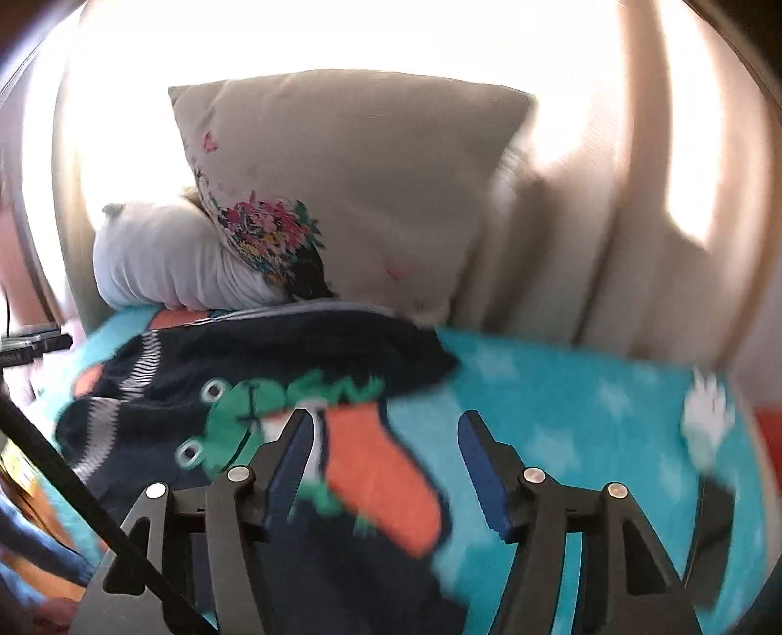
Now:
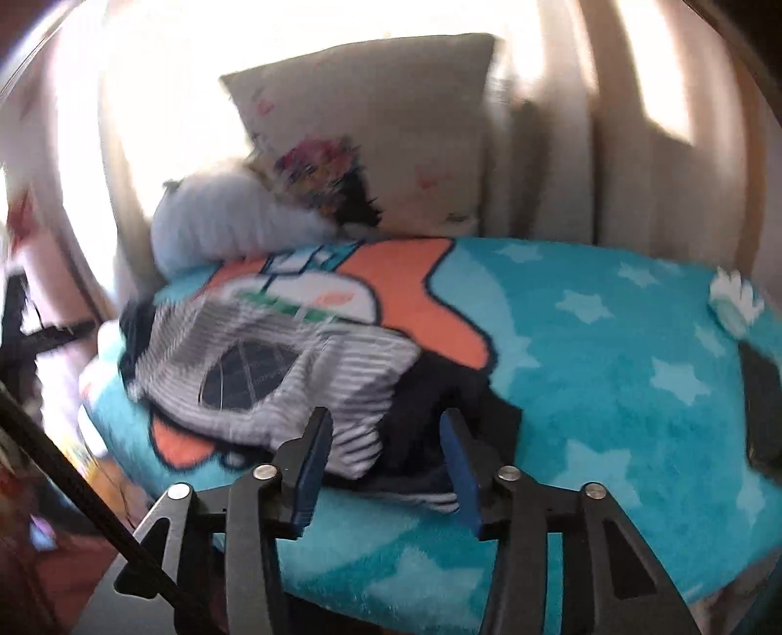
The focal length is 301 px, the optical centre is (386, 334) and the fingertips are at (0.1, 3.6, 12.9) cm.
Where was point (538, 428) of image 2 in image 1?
[479, 612]
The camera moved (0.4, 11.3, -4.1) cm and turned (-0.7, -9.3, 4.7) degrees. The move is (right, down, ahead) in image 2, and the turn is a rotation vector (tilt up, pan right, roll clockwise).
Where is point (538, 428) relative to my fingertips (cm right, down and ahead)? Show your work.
Same point in image 1: (479, 612)
Lens distortion: too large to triangulate
Depth by eye ≈ 15.4 cm
Right of the camera ≈ 8.9 cm
Down from the camera ≈ 5.5 cm
From the fingertips = (right, down, depth) − fingertips = (8.9, 5.5, 15.4) − (0.1, 3.6, 12.9) = (8.8, 1.9, 2.5) cm
Is that point where the fingertips would close? no
